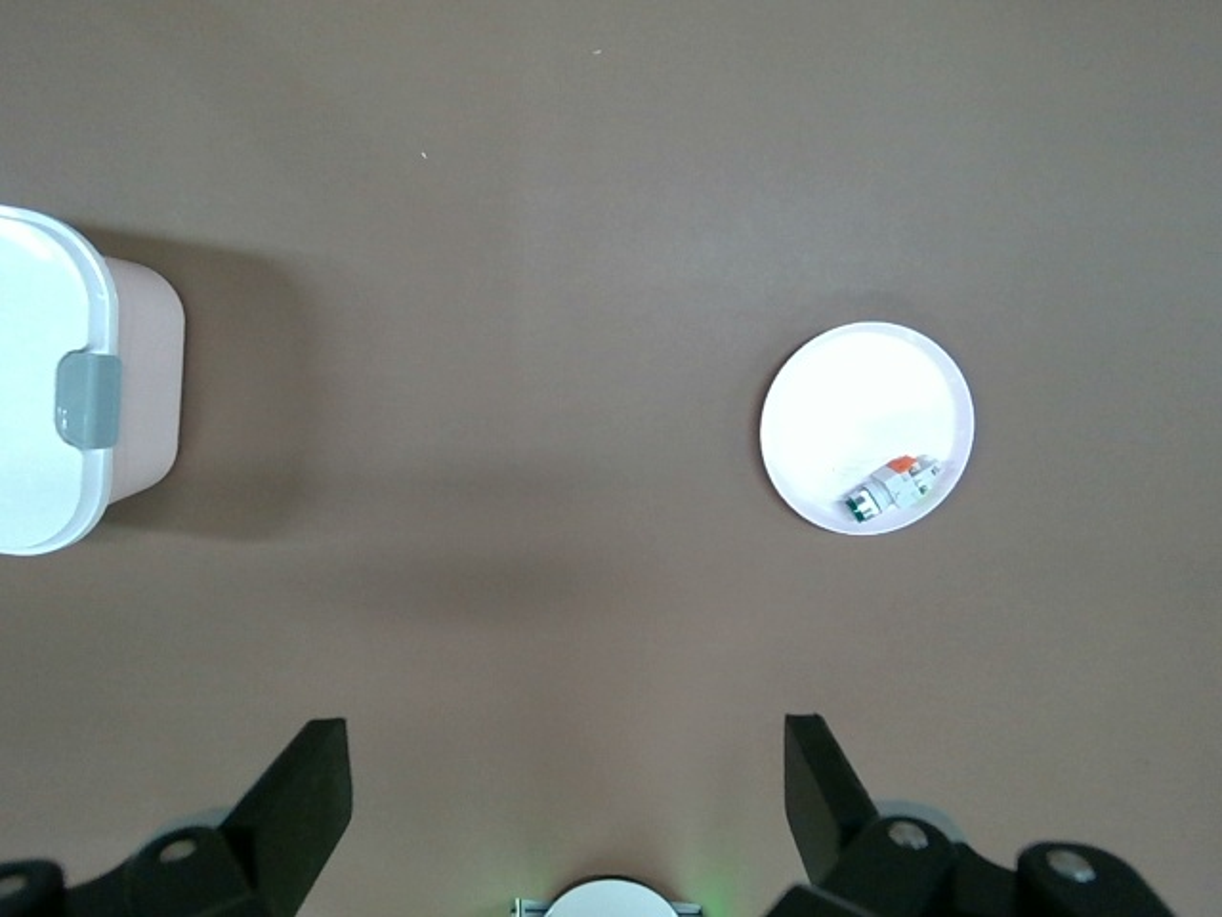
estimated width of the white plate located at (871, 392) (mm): 184
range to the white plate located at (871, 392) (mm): 641
